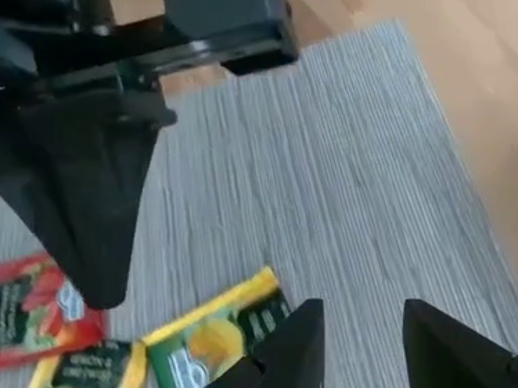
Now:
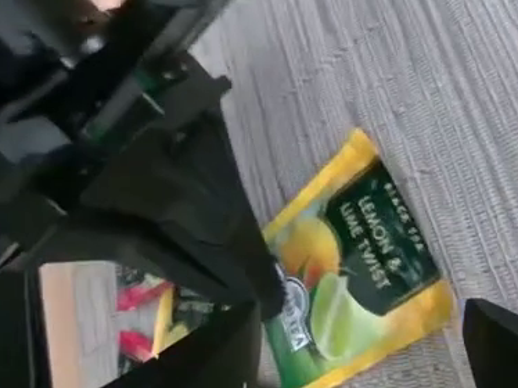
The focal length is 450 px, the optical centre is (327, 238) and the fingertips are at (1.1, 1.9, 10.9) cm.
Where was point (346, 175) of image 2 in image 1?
[254, 294]
